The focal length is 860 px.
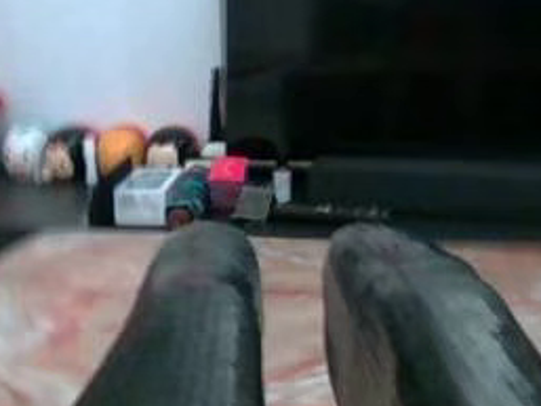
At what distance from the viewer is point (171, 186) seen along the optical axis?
4.871ft

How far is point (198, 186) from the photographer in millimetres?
1518

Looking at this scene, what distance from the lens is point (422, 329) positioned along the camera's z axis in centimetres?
7.4

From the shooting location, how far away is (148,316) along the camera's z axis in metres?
0.077

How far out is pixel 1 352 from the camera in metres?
0.615

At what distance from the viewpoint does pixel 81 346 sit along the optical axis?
0.620 m

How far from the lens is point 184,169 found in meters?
1.615

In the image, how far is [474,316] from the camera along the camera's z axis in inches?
3.00

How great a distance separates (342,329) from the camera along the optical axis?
0.088 meters
